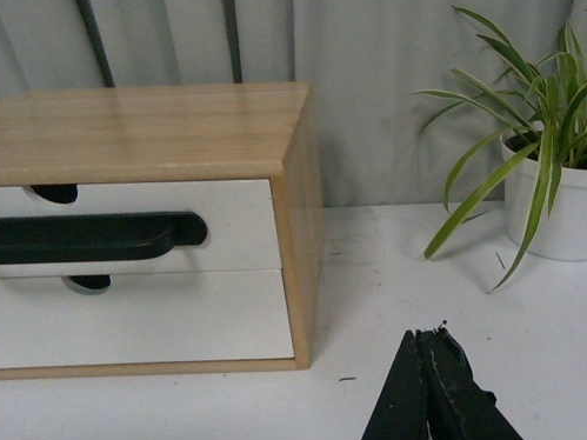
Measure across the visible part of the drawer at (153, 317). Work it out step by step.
Real size ≈ 24.7 cm
Edges: (0, 323), (286, 313)
Size in the image = √((286 − 0)² + (323 − 313)²) = 286 px
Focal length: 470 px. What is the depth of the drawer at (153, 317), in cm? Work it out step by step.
Depth = focal length × real size / size in the image = 470 × 24.7 / 286 = 40.6 cm
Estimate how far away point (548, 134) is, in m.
0.505
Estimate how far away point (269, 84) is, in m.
0.555
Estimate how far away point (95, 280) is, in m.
0.375
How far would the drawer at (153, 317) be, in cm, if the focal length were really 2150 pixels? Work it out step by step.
Depth = focal length × real size / size in the image = 2150 × 24.7 / 286 = 185.7 cm
